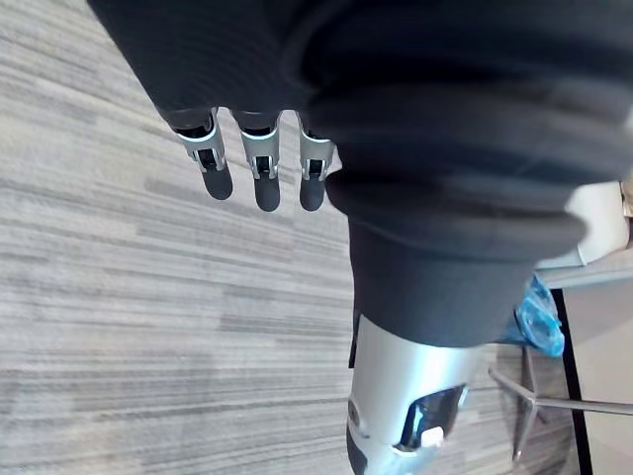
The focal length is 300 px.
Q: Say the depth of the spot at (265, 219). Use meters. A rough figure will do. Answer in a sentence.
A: The spot at (265, 219) has a depth from the camera of 0.71 m.
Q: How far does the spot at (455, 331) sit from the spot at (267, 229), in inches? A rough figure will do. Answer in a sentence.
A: The spot at (455, 331) lies at a distance from the spot at (267, 229) of about 26 in.
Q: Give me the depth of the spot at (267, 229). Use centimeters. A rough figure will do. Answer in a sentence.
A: The z-distance from the camera to the spot at (267, 229) is 71 cm.
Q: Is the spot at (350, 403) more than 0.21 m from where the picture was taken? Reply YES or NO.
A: NO
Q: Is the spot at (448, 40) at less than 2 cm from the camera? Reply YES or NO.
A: NO
